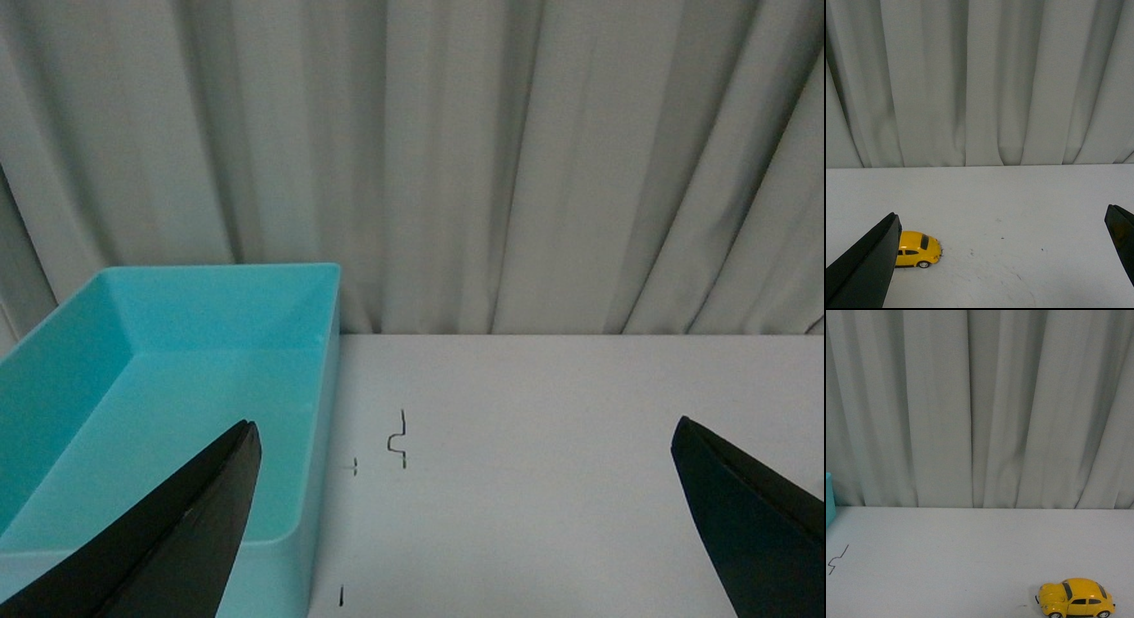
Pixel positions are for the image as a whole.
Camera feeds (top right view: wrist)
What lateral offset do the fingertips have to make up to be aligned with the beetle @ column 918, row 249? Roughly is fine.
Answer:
About 8 centimeters to the left.
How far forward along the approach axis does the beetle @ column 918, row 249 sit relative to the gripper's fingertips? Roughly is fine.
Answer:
16 centimeters more.
